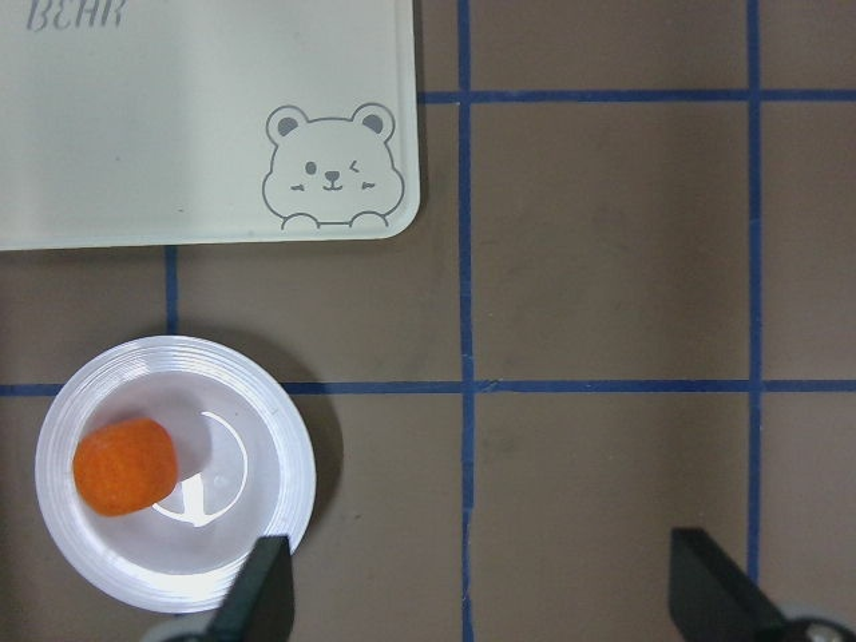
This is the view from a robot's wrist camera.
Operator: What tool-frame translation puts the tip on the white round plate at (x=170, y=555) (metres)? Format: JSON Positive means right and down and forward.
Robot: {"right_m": -0.226, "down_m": 0.172, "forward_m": 0.331}
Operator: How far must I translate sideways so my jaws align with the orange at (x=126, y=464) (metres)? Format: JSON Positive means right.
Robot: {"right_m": -0.237}
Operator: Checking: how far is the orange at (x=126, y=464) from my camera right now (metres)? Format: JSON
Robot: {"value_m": 0.457}
